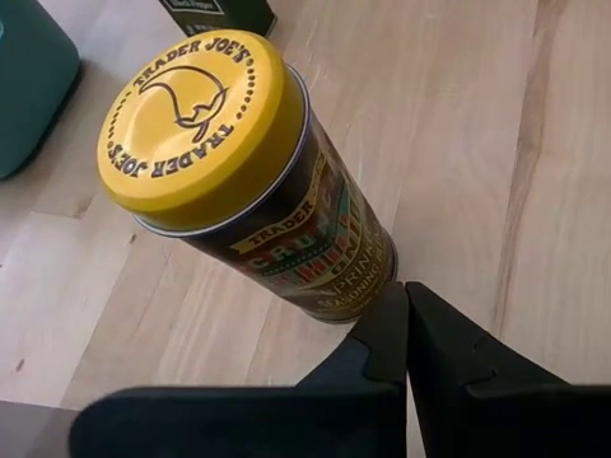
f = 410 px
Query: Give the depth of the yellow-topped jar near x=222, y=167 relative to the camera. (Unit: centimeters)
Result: Close to 7.8 centimetres.
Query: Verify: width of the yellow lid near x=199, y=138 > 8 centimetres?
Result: No.
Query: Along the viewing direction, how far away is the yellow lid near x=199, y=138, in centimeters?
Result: About 8.2 centimetres from the camera.
